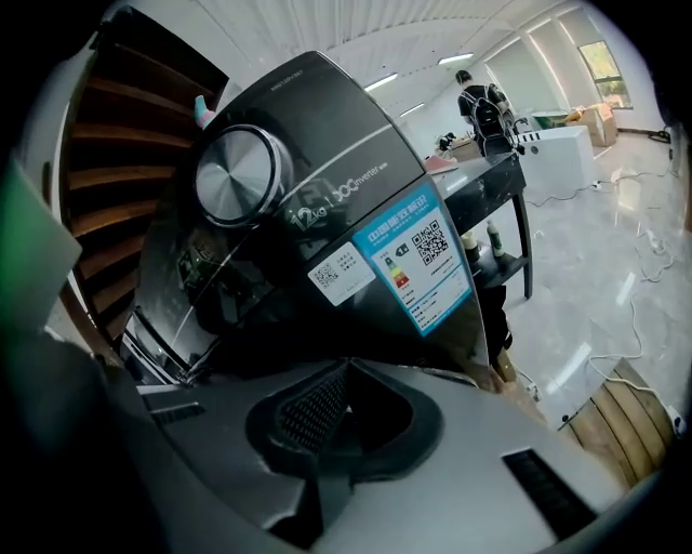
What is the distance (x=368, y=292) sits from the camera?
0.124 m

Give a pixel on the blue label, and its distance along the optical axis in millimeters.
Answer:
(416,260), 118 millimeters

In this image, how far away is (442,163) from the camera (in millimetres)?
2372

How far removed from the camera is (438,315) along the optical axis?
141 mm

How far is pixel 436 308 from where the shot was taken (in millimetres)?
138

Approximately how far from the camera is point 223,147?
0.068 m

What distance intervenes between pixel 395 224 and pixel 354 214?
1.16 inches

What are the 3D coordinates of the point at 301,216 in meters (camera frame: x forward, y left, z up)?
(0.101, 0.031, 0.041)

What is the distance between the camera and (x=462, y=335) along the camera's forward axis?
0.160m

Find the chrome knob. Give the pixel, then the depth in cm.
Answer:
(234,176), 7.5 cm

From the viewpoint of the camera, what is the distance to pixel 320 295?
122mm

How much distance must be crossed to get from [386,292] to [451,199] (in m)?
0.535

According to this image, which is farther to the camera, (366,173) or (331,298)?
(331,298)

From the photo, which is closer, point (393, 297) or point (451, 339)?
point (393, 297)

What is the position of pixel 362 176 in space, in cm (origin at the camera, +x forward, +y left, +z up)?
(9.5, -0.9, 6.6)

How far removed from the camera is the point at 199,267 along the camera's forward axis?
0.356ft

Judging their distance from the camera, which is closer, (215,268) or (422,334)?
(215,268)

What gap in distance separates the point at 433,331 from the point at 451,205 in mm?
509

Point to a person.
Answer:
(480, 102)

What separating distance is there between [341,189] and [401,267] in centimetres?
7.0
